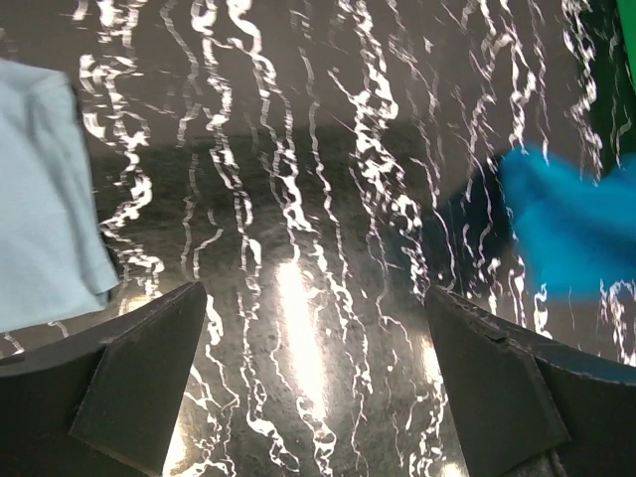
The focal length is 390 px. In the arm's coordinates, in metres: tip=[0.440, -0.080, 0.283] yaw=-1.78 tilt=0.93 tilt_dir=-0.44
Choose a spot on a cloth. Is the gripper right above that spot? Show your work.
Cloth: pixel (58, 275)
Spot straight below the gripper: (240, 267)
Offset right in the image ~ -0.154 m
Offset up in the image ~ -0.005 m
Image right, in the arm's axes = (cos(yaw), sin(yaw)) = (cos(-1.78), sin(-1.78)) = (-0.208, -0.978)
Image up, in the arm's axes = (-sin(yaw), cos(yaw)) = (0.978, -0.208)
Move = offset right * image right + offset up * image up = -0.154 * (-0.208, -0.978) + (-0.005) * (0.978, -0.208) = (0.027, 0.152) m
New position = tip + move = (0.440, -0.080) + (0.027, 0.152) = (0.467, 0.072) m
Length of the move = sqrt(0.027**2 + 0.152**2) = 0.154 m
Lined up (within 0.02 m)? 0.154 >= 0.02, so no
